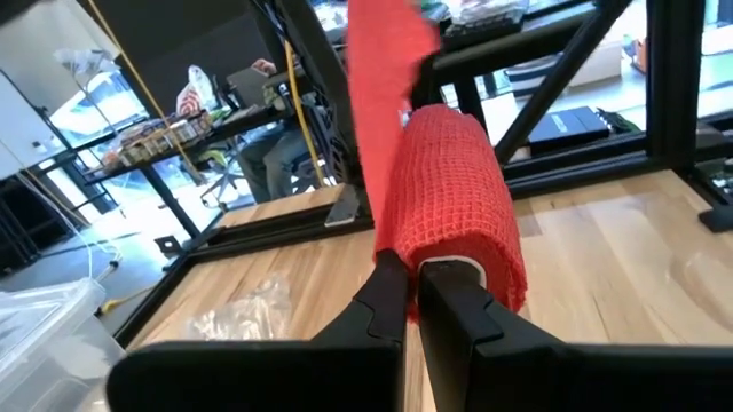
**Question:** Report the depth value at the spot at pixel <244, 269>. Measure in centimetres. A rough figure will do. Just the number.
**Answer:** 59

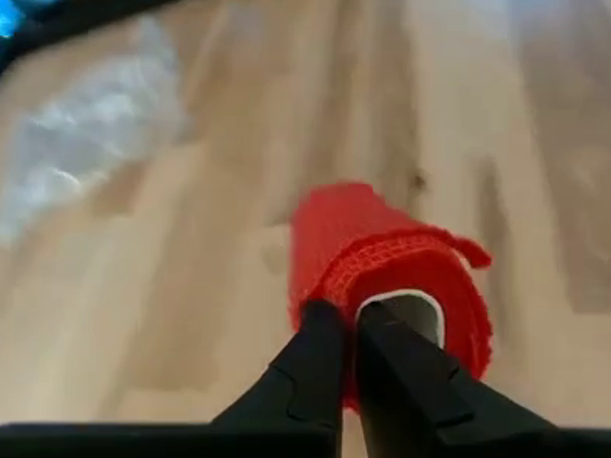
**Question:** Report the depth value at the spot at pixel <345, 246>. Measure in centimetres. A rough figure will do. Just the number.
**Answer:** 11

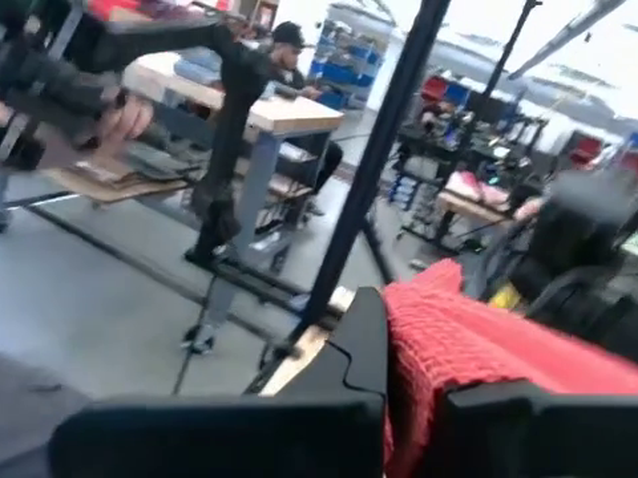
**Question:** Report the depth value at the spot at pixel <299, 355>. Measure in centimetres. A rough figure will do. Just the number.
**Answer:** 71

